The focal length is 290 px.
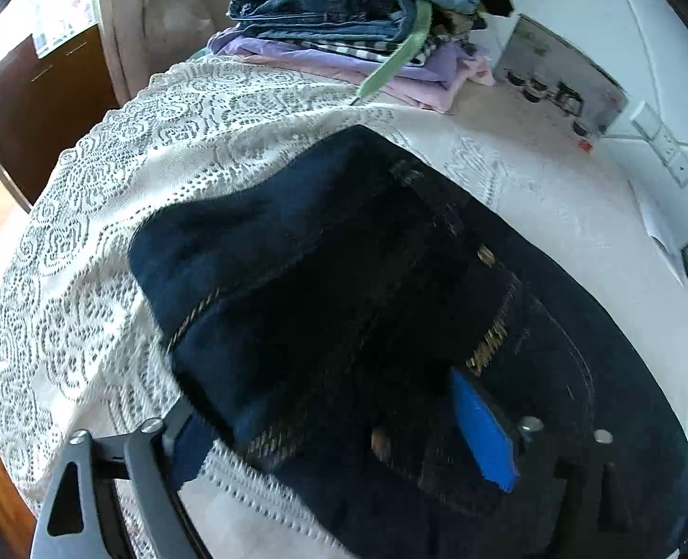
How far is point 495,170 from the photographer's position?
0.225 meters

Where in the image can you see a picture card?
[563,78]

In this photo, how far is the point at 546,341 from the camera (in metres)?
0.135

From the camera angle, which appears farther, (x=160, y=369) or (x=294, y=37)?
(x=294, y=37)

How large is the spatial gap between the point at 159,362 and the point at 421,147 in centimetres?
24.4

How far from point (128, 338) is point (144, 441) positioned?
97 mm

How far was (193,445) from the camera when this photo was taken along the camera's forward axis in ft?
0.230

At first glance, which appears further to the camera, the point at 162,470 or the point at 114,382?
the point at 114,382

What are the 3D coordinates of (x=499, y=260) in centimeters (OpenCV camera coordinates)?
(9.3, -1.2, 15.5)

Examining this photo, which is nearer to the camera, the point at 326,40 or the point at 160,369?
the point at 160,369

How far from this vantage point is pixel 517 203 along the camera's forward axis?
8.31 inches

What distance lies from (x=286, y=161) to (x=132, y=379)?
0.565ft

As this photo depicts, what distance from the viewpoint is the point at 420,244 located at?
143 millimetres

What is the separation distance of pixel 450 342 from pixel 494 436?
6.4 cm

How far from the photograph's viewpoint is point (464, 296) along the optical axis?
0.455 ft

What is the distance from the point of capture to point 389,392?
4.56 inches

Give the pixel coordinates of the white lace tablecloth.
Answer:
[120, 211]

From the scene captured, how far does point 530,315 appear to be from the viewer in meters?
0.141

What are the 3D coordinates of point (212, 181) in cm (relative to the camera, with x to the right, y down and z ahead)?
(-9.0, -6.8, 17.6)
